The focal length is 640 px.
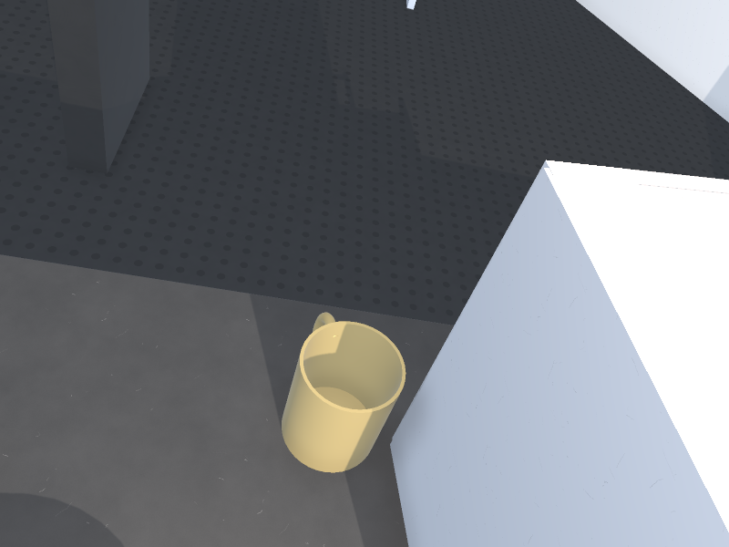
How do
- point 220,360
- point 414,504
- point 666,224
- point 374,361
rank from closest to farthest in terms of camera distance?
point 666,224, point 414,504, point 374,361, point 220,360

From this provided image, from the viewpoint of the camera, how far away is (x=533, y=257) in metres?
0.378

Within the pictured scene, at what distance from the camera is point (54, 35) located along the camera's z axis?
1.610 meters

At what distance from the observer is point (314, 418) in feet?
1.736

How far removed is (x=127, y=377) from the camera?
600 millimetres

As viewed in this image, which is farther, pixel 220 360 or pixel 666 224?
pixel 220 360

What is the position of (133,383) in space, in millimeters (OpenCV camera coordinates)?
(-217, 103, 598)

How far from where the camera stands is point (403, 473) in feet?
1.898

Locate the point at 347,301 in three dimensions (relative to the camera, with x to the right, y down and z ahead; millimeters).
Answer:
(-48, 80, 1823)

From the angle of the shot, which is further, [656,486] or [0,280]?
[0,280]

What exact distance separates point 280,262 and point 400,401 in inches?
49.30

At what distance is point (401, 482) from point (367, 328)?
0.146m

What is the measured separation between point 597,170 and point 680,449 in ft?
0.598

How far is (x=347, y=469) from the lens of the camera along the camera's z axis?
1.937 ft

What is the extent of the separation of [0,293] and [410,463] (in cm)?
43.3

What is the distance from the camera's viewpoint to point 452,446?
477 millimetres

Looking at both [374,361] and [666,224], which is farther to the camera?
[374,361]

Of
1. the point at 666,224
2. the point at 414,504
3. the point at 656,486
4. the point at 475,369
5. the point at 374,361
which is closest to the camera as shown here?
the point at 656,486

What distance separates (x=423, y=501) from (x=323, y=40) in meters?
2.590

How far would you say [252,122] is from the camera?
2.283 m

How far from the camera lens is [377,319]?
72.1 cm

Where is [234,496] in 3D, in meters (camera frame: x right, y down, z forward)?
(-0.112, 0.193, 0.550)

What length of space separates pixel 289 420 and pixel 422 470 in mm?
127
